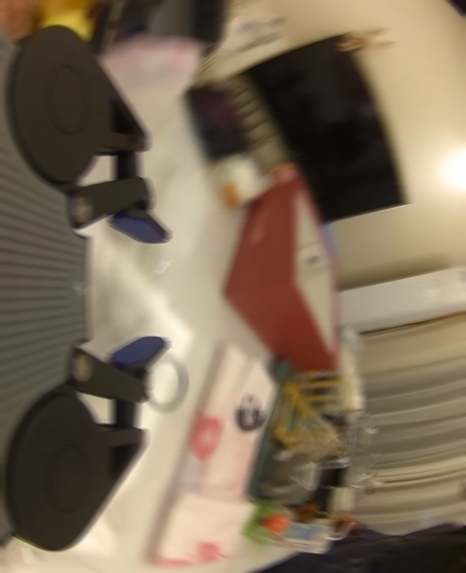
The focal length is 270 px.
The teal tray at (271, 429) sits 0.39 meters from the camera.
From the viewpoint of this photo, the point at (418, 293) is 1.65 meters away.
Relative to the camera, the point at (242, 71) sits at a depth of 1.19 meters.
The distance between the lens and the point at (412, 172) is 1.36 meters.
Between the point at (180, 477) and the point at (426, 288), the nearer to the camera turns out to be the point at (180, 477).
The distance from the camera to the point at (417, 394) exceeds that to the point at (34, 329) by 1.53 meters.
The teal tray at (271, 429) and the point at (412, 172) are 1.89 meters apart.
